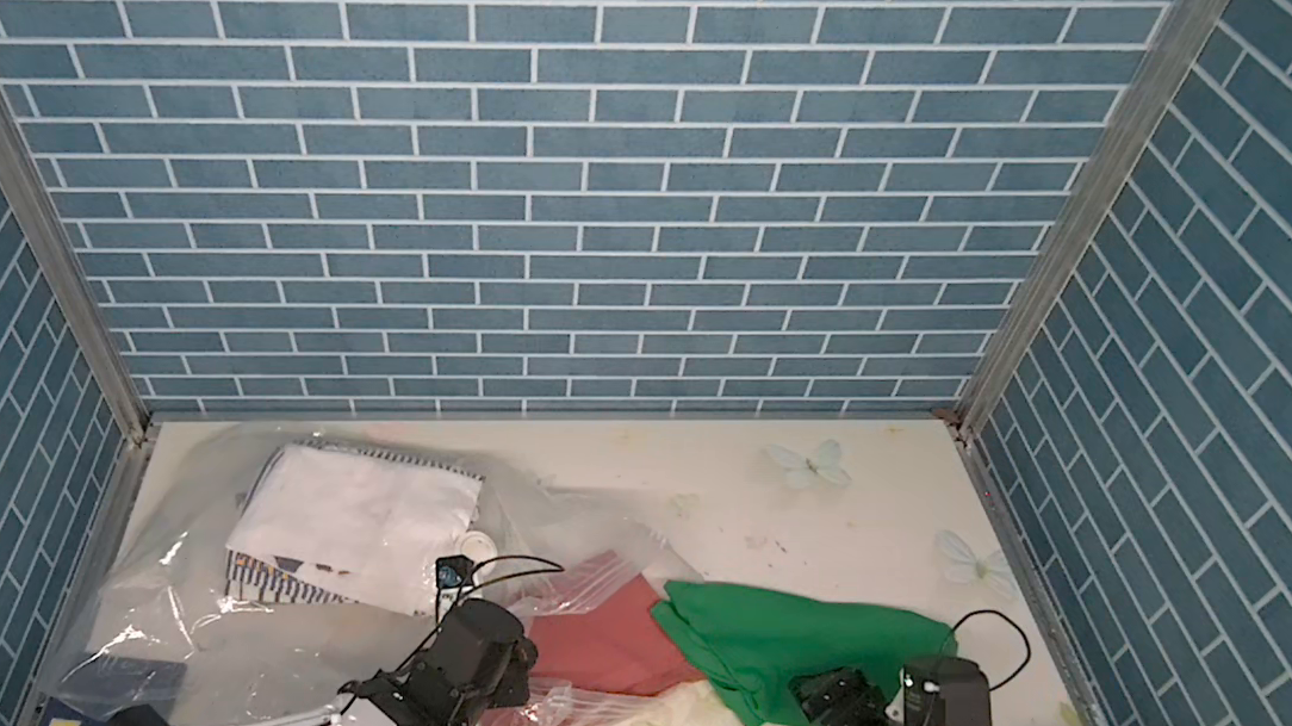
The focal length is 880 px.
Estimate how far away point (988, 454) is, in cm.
125.2
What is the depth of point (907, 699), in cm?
72.2
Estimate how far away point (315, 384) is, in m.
1.225
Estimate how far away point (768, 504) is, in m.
1.147
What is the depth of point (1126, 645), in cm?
96.4
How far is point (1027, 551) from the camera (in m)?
1.151
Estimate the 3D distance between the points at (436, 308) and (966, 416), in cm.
76.6
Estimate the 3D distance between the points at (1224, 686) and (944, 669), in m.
0.360
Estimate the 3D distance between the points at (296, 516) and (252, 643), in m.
0.168
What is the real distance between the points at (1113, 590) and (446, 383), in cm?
84.7
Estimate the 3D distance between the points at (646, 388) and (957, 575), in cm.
46.7
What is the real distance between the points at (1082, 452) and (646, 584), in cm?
53.8
